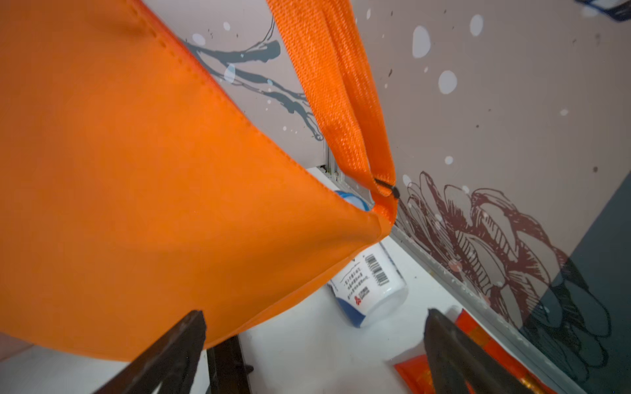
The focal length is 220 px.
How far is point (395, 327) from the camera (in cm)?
22.0
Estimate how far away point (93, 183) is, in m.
0.098
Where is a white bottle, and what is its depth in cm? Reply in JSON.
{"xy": [372, 289], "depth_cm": 19.2}
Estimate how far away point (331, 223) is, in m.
0.146
